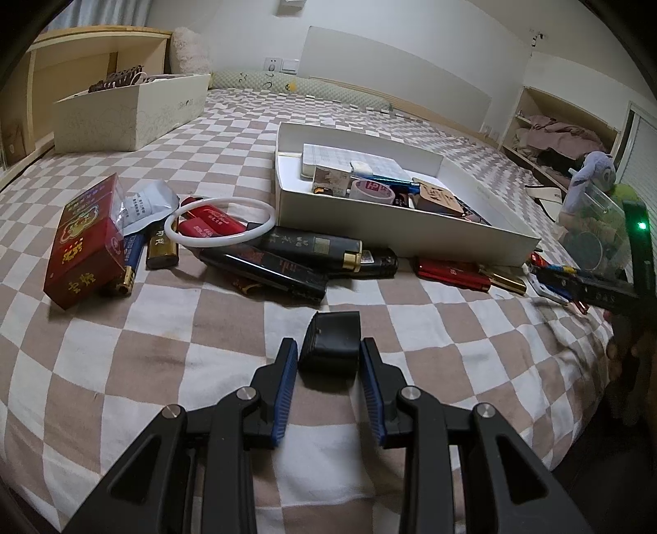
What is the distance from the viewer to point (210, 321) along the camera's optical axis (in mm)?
124

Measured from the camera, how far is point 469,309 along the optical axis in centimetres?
17.8

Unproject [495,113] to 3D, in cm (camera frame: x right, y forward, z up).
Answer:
(112.2, 109.8, 111.1)

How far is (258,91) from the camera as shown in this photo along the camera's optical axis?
2.736 feet

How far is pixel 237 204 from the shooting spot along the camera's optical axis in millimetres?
213

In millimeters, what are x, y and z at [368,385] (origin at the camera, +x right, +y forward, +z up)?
(16, 91, -40)

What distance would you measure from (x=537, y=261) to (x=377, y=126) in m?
0.65

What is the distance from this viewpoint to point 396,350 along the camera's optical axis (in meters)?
0.14

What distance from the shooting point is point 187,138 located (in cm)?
34.7

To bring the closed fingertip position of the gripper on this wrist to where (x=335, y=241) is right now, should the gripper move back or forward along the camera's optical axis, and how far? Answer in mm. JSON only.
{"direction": "forward", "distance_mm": 37}

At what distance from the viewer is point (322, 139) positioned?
360mm

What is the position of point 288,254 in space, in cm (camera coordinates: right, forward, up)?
(-2.4, 15.9, 1.7)

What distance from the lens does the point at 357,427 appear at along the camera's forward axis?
0.10m

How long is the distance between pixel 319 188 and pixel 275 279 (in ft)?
0.47

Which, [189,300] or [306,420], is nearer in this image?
[306,420]

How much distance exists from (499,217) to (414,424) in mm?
358

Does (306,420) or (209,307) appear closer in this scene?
(306,420)

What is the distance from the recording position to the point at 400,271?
0.20 meters

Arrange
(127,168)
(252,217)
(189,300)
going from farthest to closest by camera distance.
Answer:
(127,168) → (252,217) → (189,300)

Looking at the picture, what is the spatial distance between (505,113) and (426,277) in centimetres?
182.8

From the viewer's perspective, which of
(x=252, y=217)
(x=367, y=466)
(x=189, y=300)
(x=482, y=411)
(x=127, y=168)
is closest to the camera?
(x=482, y=411)

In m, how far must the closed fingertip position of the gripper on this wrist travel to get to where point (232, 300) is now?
0.06

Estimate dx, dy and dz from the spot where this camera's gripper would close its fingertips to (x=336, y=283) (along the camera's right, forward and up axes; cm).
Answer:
(0.7, 4.2, 3.3)

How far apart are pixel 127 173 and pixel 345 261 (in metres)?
0.29

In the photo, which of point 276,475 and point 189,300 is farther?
point 189,300

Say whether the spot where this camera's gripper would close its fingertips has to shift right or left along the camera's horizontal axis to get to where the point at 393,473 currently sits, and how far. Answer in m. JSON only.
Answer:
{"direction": "right", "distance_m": 0.030}

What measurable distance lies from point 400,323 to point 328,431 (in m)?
0.09
